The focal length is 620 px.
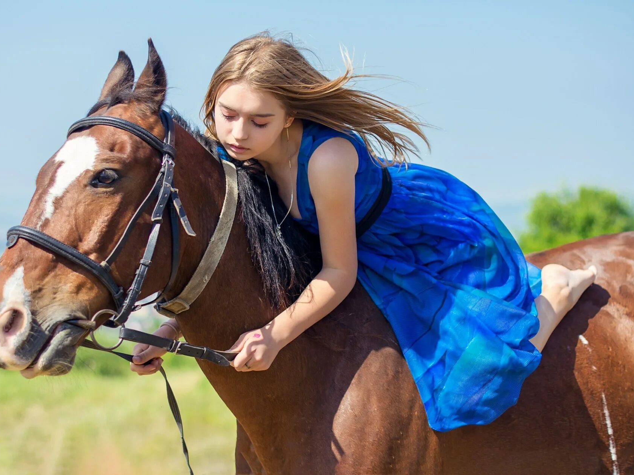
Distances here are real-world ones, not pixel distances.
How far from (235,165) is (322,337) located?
30.5 inches

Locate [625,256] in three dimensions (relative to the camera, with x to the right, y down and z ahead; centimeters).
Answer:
(168, 10, 343)

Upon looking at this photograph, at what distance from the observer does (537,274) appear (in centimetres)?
300

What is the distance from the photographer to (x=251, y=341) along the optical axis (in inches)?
87.0

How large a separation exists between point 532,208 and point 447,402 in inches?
545

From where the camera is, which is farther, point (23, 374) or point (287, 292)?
point (287, 292)

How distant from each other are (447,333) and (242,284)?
83cm

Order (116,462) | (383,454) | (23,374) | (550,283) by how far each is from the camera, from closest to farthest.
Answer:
(23,374)
(383,454)
(550,283)
(116,462)

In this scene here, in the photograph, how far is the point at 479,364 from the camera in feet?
7.90

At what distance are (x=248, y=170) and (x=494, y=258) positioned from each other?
113 centimetres

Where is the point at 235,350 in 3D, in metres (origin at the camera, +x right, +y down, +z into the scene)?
(-0.29, 0.40, 2.22)

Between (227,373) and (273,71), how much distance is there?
46.4 inches

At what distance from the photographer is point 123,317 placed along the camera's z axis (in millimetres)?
2024

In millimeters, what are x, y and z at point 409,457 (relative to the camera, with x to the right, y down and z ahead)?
(349, 832, 2351)

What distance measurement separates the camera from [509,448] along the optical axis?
8.65 ft

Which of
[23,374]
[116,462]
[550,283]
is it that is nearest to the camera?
[23,374]

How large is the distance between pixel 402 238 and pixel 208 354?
1000 mm

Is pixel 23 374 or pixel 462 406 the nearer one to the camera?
pixel 23 374

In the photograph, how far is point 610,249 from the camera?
352 cm

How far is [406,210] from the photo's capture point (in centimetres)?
272

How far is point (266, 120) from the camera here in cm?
237

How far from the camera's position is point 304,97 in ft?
8.01

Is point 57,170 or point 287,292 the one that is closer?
point 57,170
